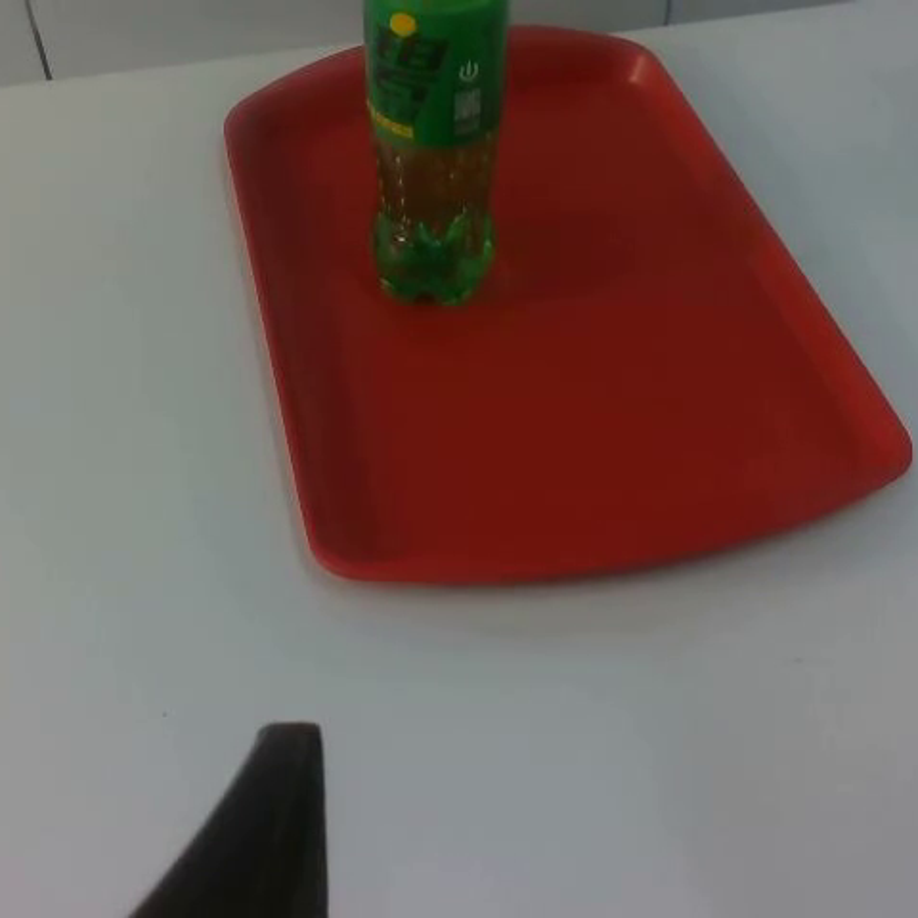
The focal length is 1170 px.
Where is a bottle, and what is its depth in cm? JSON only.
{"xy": [433, 48], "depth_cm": 46.4}
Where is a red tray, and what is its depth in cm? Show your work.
Location: (645, 396)
Edge pixels: (270, 355), (785, 249)
Size in the image = √((785 − 270)² + (355 − 249)²) = 526 px
Actual size ≈ 25.7 cm
Distance = focal length × actual size ÷ size in the image = 1170 × 25.7 ÷ 526 = 57.2 cm
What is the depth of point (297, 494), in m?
0.485
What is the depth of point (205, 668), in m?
0.453
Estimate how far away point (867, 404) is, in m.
0.514
